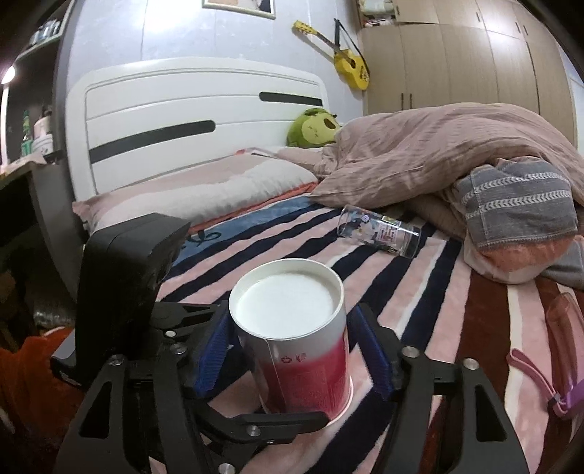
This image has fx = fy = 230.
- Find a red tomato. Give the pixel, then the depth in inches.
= no red tomato visible
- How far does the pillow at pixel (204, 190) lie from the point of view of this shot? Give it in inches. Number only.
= 18.5
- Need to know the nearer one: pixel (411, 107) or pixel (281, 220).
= pixel (281, 220)
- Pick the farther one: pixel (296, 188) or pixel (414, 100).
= pixel (414, 100)
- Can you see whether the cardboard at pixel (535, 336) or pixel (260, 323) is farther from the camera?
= can't see any cardboard
